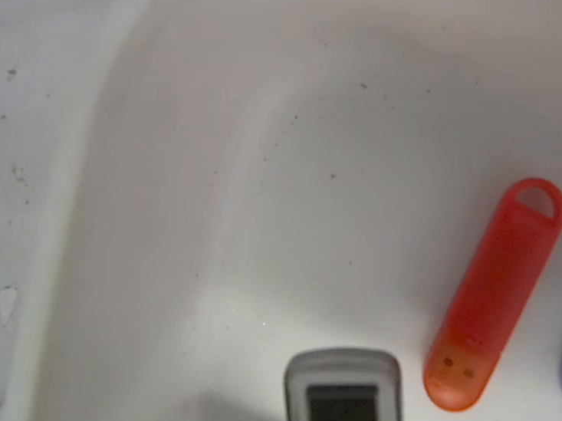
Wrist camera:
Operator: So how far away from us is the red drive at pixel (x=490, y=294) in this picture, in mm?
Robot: 141 mm.
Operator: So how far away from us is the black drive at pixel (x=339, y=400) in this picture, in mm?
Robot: 85 mm.
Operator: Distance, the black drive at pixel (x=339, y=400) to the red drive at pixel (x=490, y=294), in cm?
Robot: 7.0 cm.
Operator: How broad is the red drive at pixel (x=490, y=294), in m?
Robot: 0.018 m.
